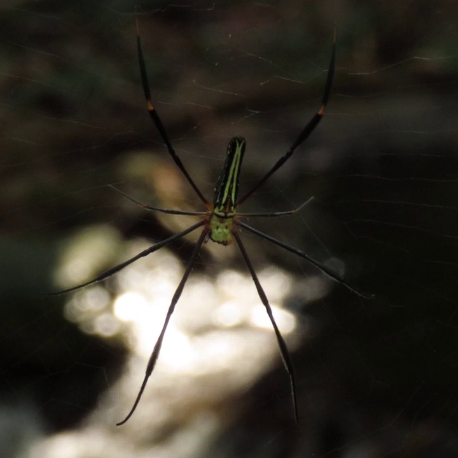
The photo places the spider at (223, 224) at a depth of 30.4 cm.
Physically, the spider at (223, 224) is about 15.5 cm in length.
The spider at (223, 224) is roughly 9.5 cm across.
